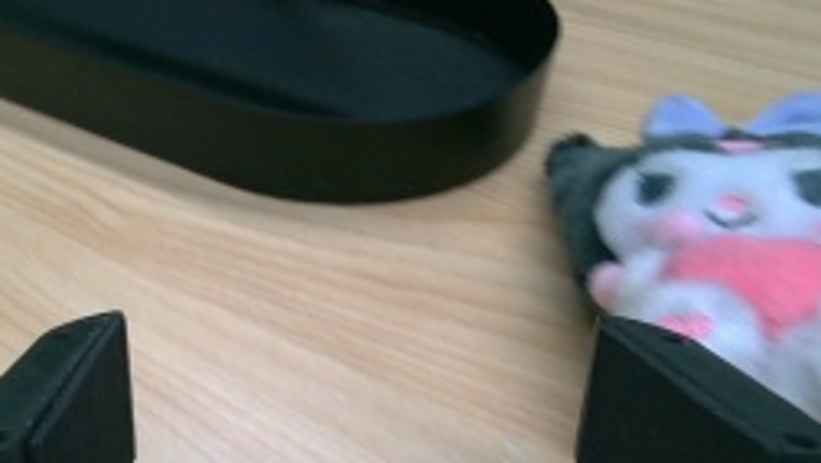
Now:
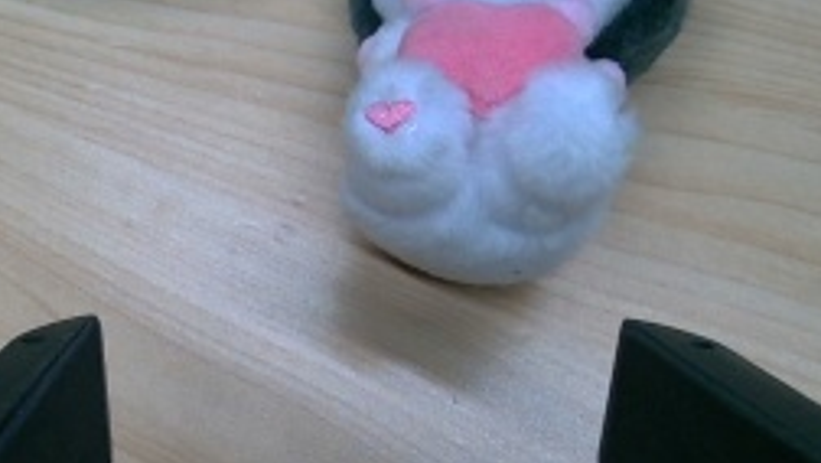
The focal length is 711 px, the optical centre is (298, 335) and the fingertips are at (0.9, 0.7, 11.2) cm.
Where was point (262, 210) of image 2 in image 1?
[481, 422]
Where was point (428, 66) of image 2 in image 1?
[713, 287]
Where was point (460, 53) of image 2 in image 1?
[745, 277]
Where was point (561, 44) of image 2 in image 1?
out of view
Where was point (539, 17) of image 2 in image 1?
[812, 251]
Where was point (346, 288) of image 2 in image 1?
out of view
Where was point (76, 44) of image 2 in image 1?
[285, 261]
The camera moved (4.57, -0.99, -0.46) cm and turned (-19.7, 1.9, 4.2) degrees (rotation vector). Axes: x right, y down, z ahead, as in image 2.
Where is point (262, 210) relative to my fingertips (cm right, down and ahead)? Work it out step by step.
Same point in image 1: (481, 422)
Lens distortion: small
Corrected for the turn = (481, 422) rotated by (19.7, -1.9, -4.2) degrees = (456, 162)
Disparity in x = 456 - 262 = 194 px
Pixels from centre = 456 - 298 = 158 px
Depth = (focal length · move right - pixels from centre · move ahead) / disparity = (711 · 4.57 - 158 · (-0.46)) / 194 = (3249.27 - (-72.68)) / 194 = 3321.95 / 194 = 17.1 cm
Right of the camera = (x - centre x) · depth / focal length = (262 - 298) · 17.1 / 711 = -0.9 cm
Down from the camera = (y - centre y) · depth / focal length = (210 - 335) · 17.1 / 711 = -3.0 cm
From the fingertips = (right, down, depth) - fingertips = (-0.9, -3.0, 17.1) - (0.9, 0.7, 11.2) = (-1.8, -3.7, 5.9) cm
Between the fingers? no
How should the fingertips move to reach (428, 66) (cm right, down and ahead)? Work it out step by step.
Same point in image 1: (713, 287)
Lens distortion: small
Corrected for the turn = (713, 287) rotated by (19.7, -1.9, -4.2) degrees = (705, -5)
Disparity in x = 705 - 428 = 277 px
Pixels from centre = 705 - 298 = 407 px
Depth = (focal length · move right - pixels from centre · move ahead) / disparity = (711 · 4.57 - 407 · (-0.46)) / 277 = (3249.27 - (-187.22)) / 277 = 3436.49 / 277 = 12.4 cm
Right of the camera = (x - centre x) · depth / focal length = (428 - 298) · 12.4 / 711 = 2.3 cm
Down from the camera = (y - centre y) · depth / focal length = (66 - 335) · 12.4 / 711 = -4.7 cm
From the fingertips = (right, down, depth) - fingertips = (2.3, -4.7, 12.4) - (0.9, 0.7, 11.2) = (1.4, -5.4, 1.2) cm
Between the fingers? no
